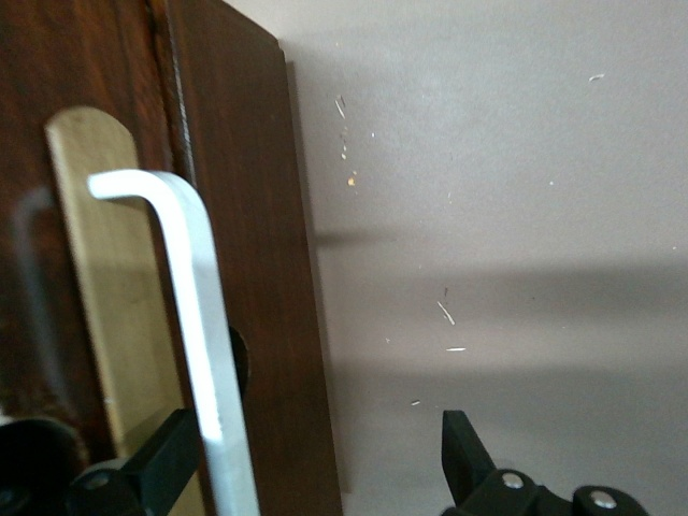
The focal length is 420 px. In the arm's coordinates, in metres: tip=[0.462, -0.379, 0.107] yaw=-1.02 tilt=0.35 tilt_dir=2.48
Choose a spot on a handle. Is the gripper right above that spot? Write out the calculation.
Handle: at (205, 356)
Where the gripper would land: (389, 322)
Gap right in the image: about -0.018 m
Gap up in the image: about 0.043 m, ignoring height (the point only appears below the landing spot because of the viewpoint)
Image right, in the arm's axes = (cos(yaw), sin(yaw)) = (cos(-1.02), sin(-1.02)) = (0.523, -0.852)
Image up, in the arm's axes = (-sin(yaw), cos(yaw)) = (0.852, 0.523)
Move = gap right * image right + gap up * image up = -0.018 * (0.523, -0.852) + 0.043 * (0.852, 0.523) = (0.027, 0.038) m
Target = tip + move = (0.462, -0.379) + (0.027, 0.038) = (0.489, -0.341) m
Length of the move = sqrt(0.027^2 + 0.038^2) = 0.047 m
Lined up (within 0.02 m)? 0.047 >= 0.02, so no
